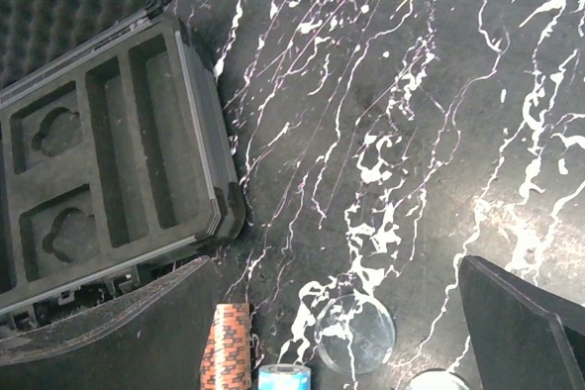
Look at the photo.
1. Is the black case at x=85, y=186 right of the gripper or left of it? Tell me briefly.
Relative to the end effector, the black case at x=85, y=186 falls on the left.
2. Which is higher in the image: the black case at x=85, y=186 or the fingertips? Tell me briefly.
The black case at x=85, y=186 is higher in the image.
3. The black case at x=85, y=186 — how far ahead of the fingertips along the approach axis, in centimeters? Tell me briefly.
The gripper's remaining advance to be level with the black case at x=85, y=186 is 18.4 cm.
